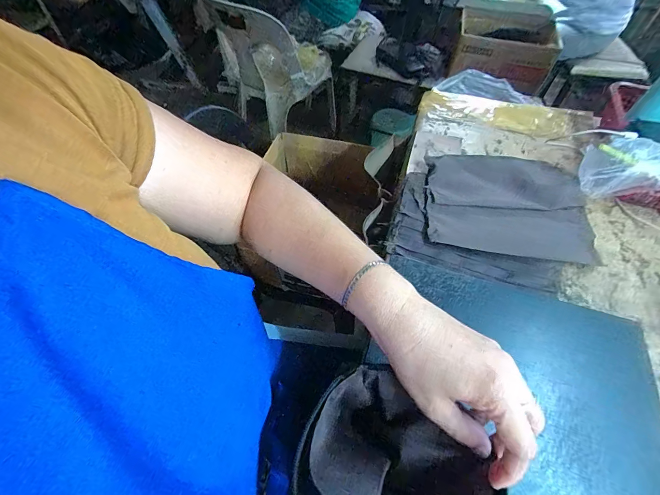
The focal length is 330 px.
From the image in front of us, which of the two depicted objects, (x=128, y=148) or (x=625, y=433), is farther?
(x=625, y=433)

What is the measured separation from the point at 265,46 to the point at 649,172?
1441 mm

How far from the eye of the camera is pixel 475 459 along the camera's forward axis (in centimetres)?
23.8

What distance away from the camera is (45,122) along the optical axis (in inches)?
6.40

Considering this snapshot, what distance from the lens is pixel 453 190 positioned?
50.9cm

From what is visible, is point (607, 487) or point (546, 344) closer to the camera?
point (607, 487)

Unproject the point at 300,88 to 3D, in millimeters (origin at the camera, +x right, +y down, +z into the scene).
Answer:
(-141, -753, 1537)

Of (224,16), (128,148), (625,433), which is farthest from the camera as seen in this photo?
(224,16)

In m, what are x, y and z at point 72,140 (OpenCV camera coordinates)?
(-0.135, -0.056, 0.171)

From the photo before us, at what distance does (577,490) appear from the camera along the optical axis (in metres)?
0.29

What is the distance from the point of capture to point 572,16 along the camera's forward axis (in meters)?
1.50

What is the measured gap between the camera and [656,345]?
391mm

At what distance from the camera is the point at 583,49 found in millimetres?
1567

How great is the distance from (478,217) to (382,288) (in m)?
0.31

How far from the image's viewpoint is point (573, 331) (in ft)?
1.26

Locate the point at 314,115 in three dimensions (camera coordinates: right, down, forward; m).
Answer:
(-0.097, -0.815, 2.004)

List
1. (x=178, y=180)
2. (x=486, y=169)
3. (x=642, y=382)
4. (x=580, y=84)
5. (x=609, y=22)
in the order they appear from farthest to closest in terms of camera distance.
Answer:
(x=580, y=84)
(x=609, y=22)
(x=486, y=169)
(x=642, y=382)
(x=178, y=180)

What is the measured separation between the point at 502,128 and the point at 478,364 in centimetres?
57.8

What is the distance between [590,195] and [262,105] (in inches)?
60.03

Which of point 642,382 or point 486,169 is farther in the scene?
point 486,169

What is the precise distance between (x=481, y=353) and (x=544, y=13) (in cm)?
170.0

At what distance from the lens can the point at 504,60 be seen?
4.080 ft

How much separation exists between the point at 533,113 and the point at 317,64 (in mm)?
1256
